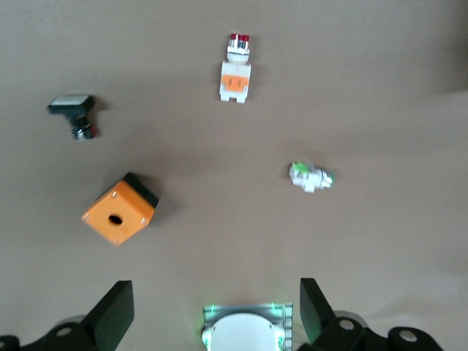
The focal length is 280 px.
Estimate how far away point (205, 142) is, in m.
0.433
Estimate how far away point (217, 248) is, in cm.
53.5
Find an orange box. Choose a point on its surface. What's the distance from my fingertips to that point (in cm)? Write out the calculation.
Where the fingertips would meet: at (218, 285), depth ≈ 16.4 cm
Orange box: at (122, 211), depth ≈ 41.7 cm
Forward = object depth − fingertip depth = 41.7 − 16.4 = 25.3 cm
Right of the fingertips ≈ -15.8 cm
Down from the fingertips ≈ -1.3 cm
Distance = √(forward² + right² + down²) = √(25.3² + (-15.8)² + (-1.3)²) = 29.9 cm
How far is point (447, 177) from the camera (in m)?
0.454
